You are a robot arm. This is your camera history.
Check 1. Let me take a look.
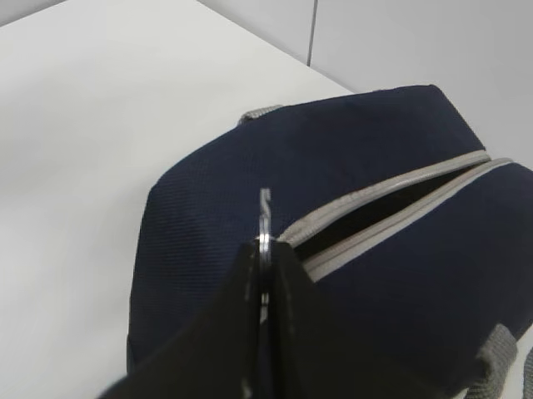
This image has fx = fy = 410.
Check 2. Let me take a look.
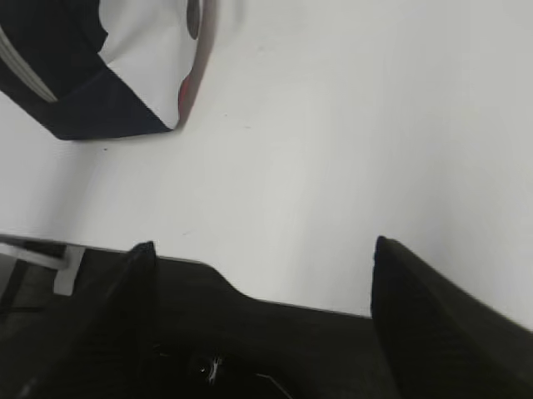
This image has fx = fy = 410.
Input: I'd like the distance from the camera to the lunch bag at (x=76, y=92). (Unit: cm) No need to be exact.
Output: 36cm.
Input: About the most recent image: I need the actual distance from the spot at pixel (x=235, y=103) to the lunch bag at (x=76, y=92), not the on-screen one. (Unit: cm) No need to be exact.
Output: 15cm.
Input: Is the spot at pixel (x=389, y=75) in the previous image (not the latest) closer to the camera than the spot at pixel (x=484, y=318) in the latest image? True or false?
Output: False.
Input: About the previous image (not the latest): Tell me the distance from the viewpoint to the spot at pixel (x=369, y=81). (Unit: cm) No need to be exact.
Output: 55cm.
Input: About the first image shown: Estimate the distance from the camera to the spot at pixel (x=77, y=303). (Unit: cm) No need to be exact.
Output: 38cm.
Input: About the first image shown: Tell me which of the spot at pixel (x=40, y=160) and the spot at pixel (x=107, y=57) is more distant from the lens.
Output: The spot at pixel (x=107, y=57).
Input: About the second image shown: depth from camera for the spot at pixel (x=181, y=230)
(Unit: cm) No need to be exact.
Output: 39cm.
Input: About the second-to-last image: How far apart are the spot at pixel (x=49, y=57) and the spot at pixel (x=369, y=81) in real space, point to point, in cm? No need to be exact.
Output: 47cm.
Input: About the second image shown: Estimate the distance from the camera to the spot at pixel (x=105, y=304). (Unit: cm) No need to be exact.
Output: 9cm.
